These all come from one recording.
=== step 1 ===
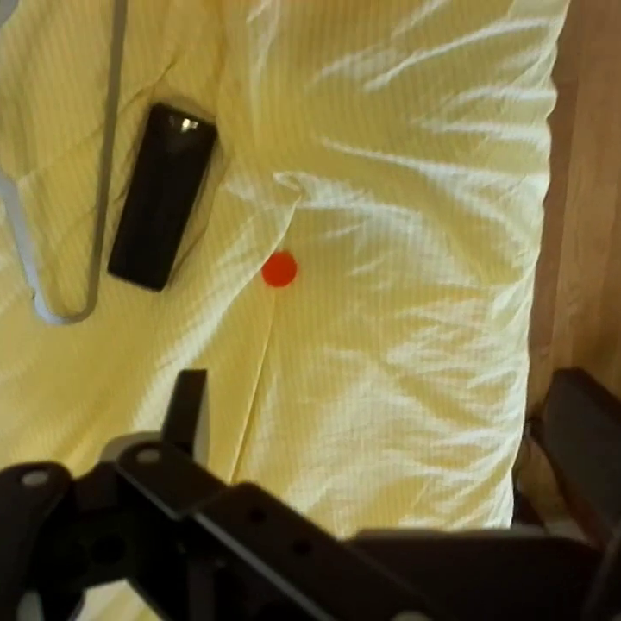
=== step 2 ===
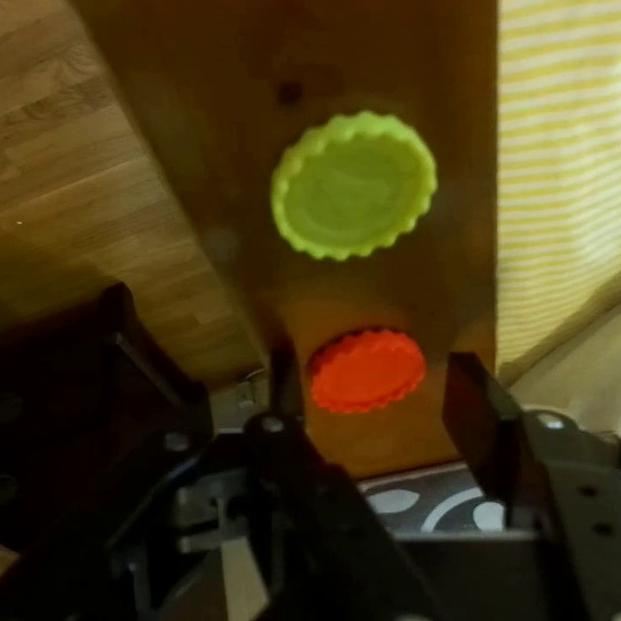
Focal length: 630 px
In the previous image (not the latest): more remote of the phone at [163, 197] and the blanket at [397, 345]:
the blanket
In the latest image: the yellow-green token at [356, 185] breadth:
32 millimetres
